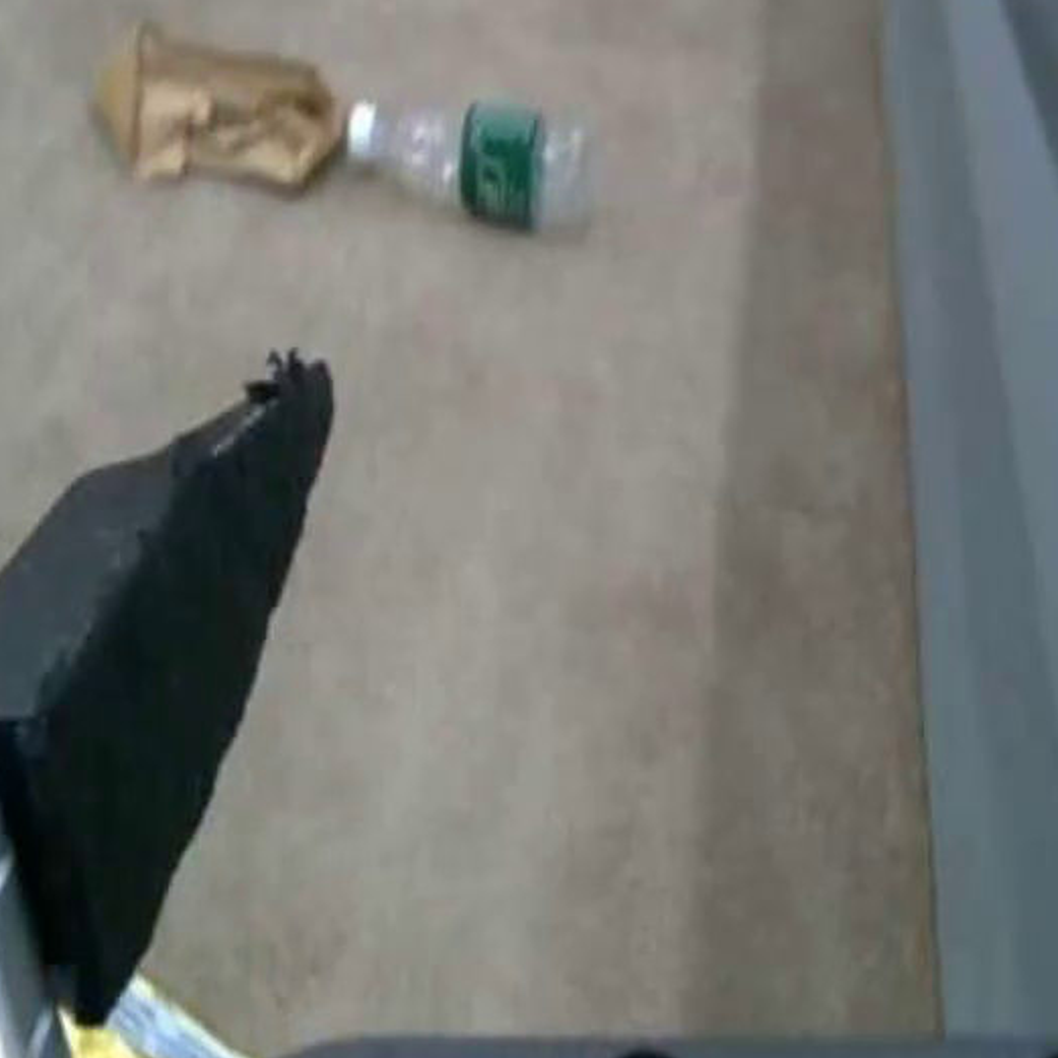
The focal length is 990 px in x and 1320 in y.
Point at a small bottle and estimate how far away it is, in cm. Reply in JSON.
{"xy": [496, 159], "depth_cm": 71.9}
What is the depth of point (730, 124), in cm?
89.9
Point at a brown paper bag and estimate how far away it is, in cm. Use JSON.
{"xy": [177, 104], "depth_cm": 71.6}
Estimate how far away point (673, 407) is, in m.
0.667
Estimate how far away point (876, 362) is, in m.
0.733
